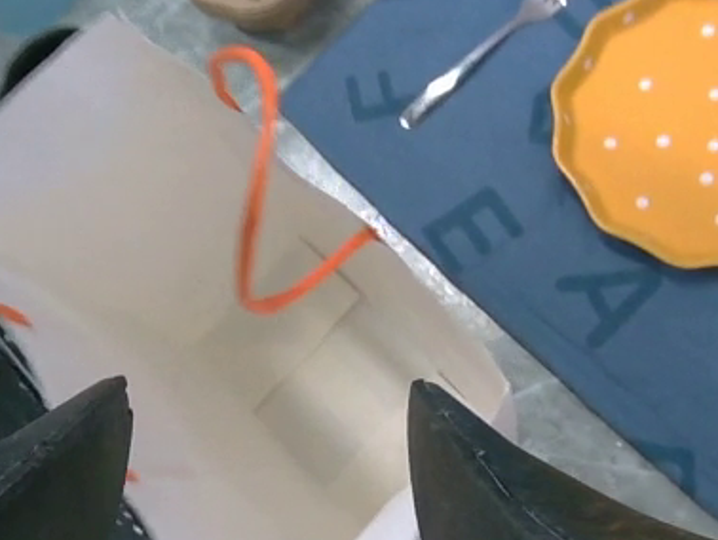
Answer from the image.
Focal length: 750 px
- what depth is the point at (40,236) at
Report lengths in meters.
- ~0.321 m.
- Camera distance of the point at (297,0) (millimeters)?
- ~537 mm.
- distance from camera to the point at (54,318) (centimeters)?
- ~29.3 cm.
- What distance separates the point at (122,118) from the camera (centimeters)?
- ~32.2 cm.
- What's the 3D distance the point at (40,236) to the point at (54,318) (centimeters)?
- ~4.8 cm.
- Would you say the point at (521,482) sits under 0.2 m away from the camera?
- Yes.
